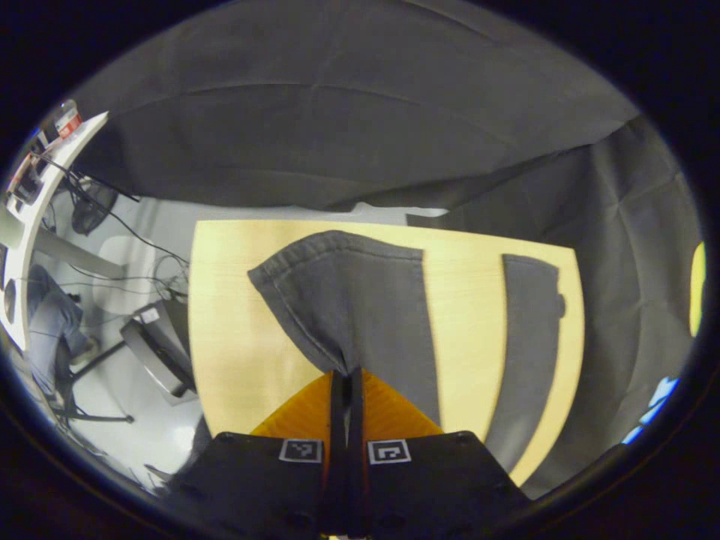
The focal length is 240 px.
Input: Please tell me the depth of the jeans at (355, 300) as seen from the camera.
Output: Its depth is about 22.4 cm.
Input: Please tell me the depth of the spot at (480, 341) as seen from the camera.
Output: Its depth is about 29.1 cm.
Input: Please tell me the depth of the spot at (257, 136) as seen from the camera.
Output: Its depth is about 62.3 cm.
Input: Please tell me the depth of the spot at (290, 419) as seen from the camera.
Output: Its depth is about 8.1 cm.
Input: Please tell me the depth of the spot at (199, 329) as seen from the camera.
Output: Its depth is about 18.8 cm.
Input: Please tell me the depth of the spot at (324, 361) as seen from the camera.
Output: Its depth is about 18.2 cm.
